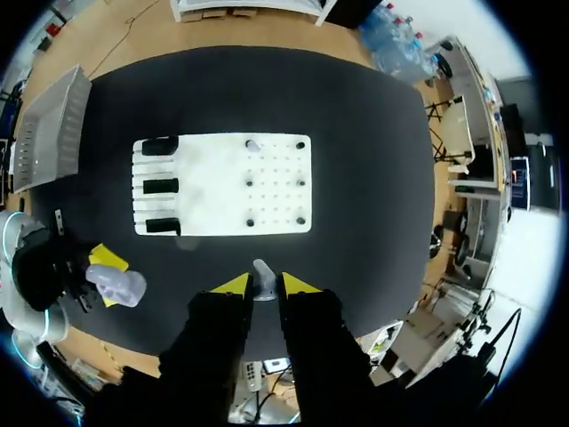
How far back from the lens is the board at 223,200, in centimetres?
27.6

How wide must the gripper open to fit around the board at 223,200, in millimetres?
159

